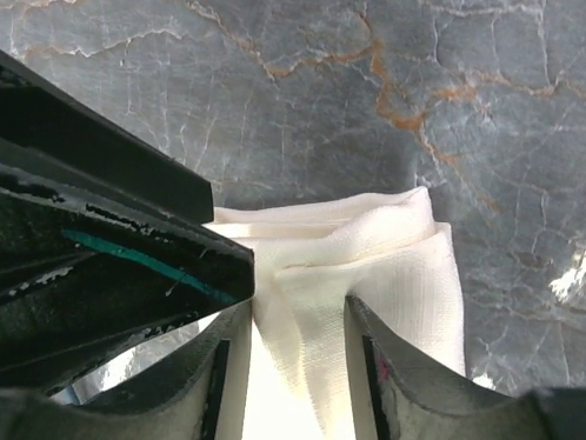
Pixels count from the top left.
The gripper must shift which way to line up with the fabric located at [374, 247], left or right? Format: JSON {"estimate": "right"}
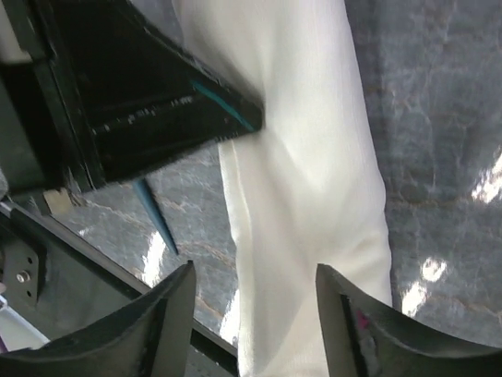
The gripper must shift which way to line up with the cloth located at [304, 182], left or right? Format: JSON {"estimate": "right"}
